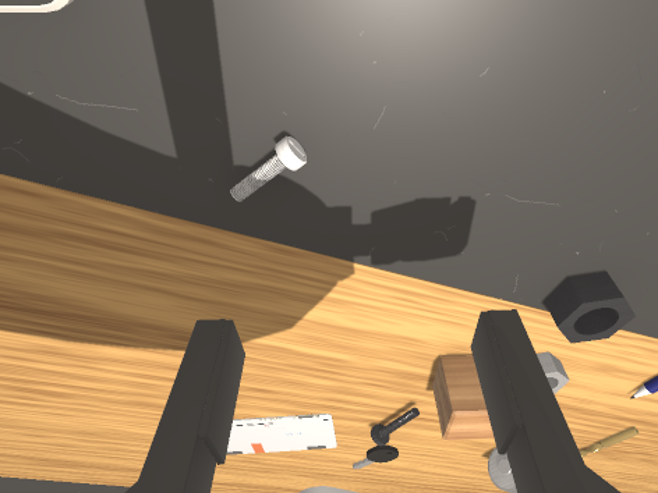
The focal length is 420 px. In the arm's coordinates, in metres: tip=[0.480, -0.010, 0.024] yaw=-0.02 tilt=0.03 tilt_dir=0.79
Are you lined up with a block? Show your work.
Block: pixel (460, 400)
Spot straight below the gripper: (350, 214)
Offset right in the image ≈ 0.054 m
Offset up in the image ≈ -0.105 m
Image right, in the arm's axes = (cos(yaw), sin(yaw)) = (cos(-0.02), sin(-0.02)) = (1.000, -0.020)
Image up, in the arm's axes = (-sin(yaw), cos(yaw)) = (0.020, 1.000)
Move = offset right × image right + offset up × image up = 0.054 × (1.000, -0.020) + (-0.105) × (0.020, 1.000) = (0.052, -0.106) m
Target = tip + move = (0.480, -0.010) + (0.052, -0.106) = (0.532, -0.116) m
Distance to move = √(0.052² + (-0.106)²) = 0.118 m
Lined up (within 0.02 m)? 0.118 ≥ 0.02, so no
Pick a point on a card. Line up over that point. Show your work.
Card: pixel (282, 433)
Spot straight below the gripper: (350, 214)
Offset right in the image ≈ -0.056 m
Offset up in the image ≈ -0.194 m
Image right, in the arm's axes = (cos(yaw), sin(yaw)) = (cos(-0.02), sin(-0.02)) = (1.000, -0.020)
Image up, in the arm's axes = (-sin(yaw), cos(yaw)) = (0.020, 1.000)
Move = offset right × image right + offset up × image up = -0.056 × (1.000, -0.020) + (-0.194) × (0.020, 1.000) = (-0.060, -0.193) m
Target = tip + move = (0.480, -0.010) + (-0.060, -0.193) = (0.420, -0.203) m
Distance to move = √((-0.060)² + (-0.193)²) = 0.202 m
Lined up before the move (within 0.02 m)? 0.202 ≥ 0.02, so no
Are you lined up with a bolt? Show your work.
Bolt: pixel (285, 158)
Spot straight below the gripper: (350, 214)
Offset right in the image ≈ -0.022 m
Offset up in the image ≈ 0.034 m
Image right, in the arm's axes = (cos(yaw), sin(yaw)) = (cos(-0.02), sin(-0.02)) = (1.000, -0.020)
Image up, in the arm's axes = (-sin(yaw), cos(yaw)) = (0.020, 1.000)
Move = offset right × image right + offset up × image up = -0.022 × (1.000, -0.020) + 0.034 × (0.020, 1.000) = (-0.021, 0.034) m
Target = tip + move = (0.480, -0.010) + (-0.021, 0.034) = (0.459, 0.024) m
Distance to move = √((-0.021)² + 0.034²) = 0.040 m
Lined up (within 0.02 m)? 0.040 ≥ 0.02, so no
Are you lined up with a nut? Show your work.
Nut: pixel (587, 298)
Spot straight below the gripper: (350, 214)
Offset right in the image ≈ 0.108 m
Offset up in the image ≈ -0.043 m
Image right, in the arm's axes = (cos(yaw), sin(yaw)) = (cos(-0.02), sin(-0.02)) = (1.000, -0.020)
Image up, in the arm's axes = (-sin(yaw), cos(yaw)) = (0.020, 1.000)
Move = offset right × image right + offset up × image up = 0.108 × (1.000, -0.020) + (-0.043) × (0.020, 1.000) = (0.107, -0.045) m
Target = tip + move = (0.480, -0.010) + (0.107, -0.045) = (0.587, -0.055) m
Distance to move = √(0.107² + (-0.045)²) = 0.116 m
Lined up (within 0.02 m)? 0.116 ≥ 0.02, so no
